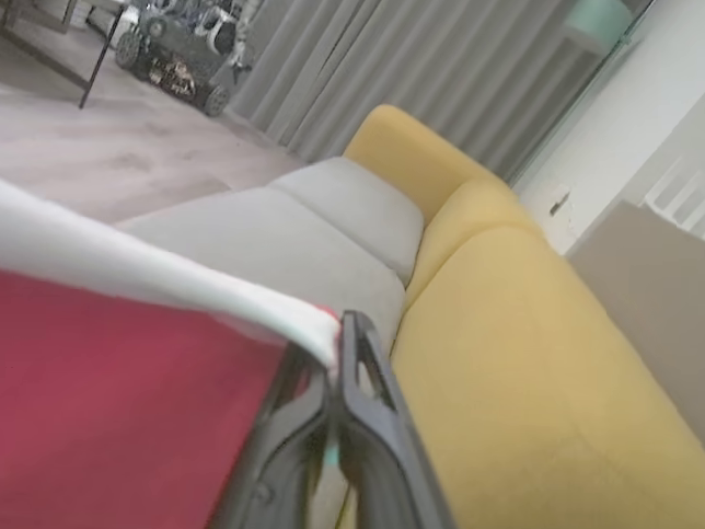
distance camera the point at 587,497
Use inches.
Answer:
18.7 inches from the camera.
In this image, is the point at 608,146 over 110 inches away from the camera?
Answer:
no
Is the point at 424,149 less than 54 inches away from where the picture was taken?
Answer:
no
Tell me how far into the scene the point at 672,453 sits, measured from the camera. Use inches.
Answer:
The depth is 20.4 inches.
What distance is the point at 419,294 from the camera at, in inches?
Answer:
Estimated at 61.8 inches.
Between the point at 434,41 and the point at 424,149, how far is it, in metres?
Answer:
The distance is about 1.066 metres.
